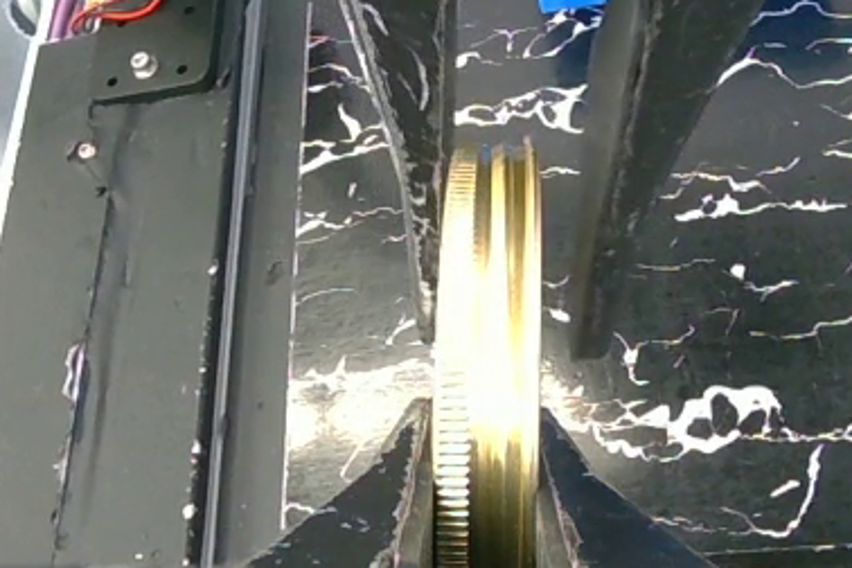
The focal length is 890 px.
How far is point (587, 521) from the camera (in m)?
0.09
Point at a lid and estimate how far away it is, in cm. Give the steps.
Position in the image: (490, 415)
Opposite edges: (434, 407), (537, 410)
Apparent span = √((537 - 434)² + (410 - 407)²) = 103 px
True span ≈ 1.3 cm
Distance = focal length × true span / apparent span = 890 × 1.3 / 103 = 11.2 cm
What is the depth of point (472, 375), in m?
0.11
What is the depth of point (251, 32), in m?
0.48
